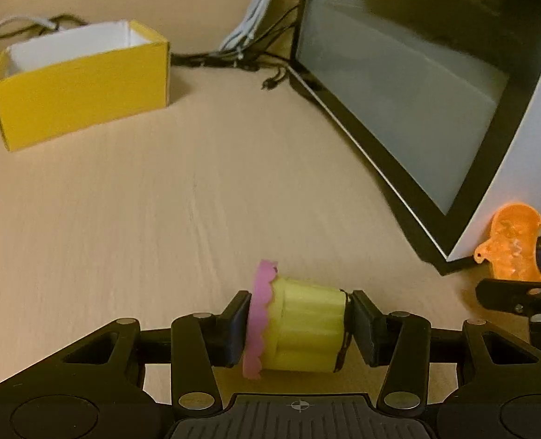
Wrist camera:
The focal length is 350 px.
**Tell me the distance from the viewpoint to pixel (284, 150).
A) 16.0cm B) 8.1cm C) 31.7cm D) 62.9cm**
C)

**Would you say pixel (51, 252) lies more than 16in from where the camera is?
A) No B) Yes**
A)

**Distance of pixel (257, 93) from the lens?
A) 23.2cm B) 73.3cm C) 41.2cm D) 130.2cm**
C)

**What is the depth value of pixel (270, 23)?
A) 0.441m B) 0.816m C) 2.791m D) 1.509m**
A)

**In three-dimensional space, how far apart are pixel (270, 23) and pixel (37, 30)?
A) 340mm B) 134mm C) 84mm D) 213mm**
A)

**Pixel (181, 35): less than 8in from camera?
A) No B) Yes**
A)

